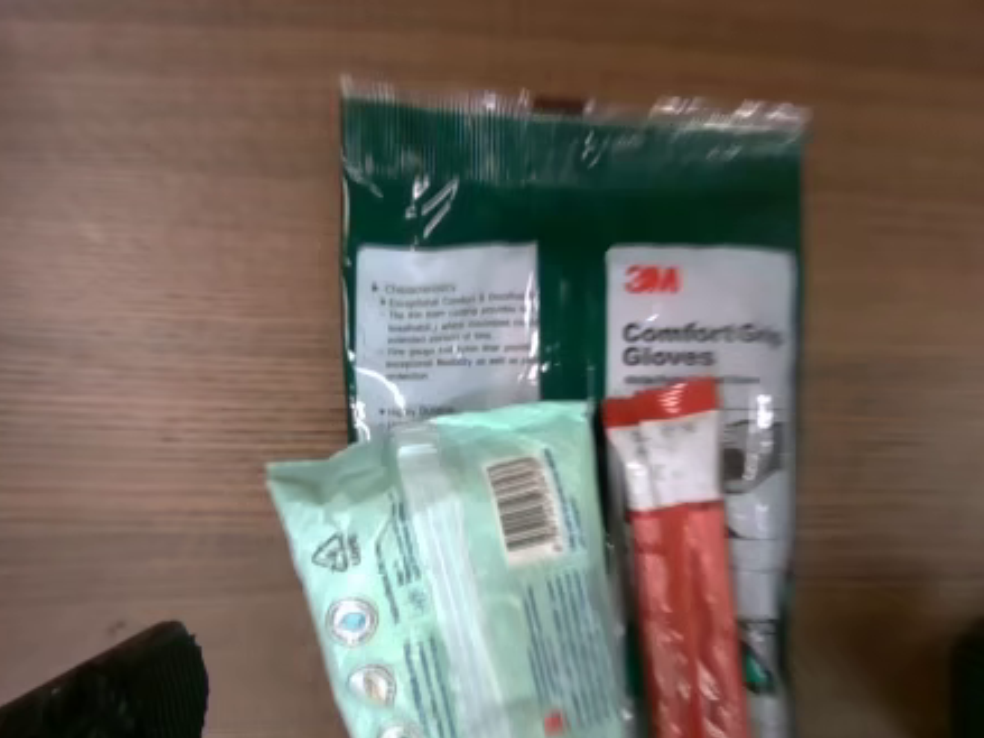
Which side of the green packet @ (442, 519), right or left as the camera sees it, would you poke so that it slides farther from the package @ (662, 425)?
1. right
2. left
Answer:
1
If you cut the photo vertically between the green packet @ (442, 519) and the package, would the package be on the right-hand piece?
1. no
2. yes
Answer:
2
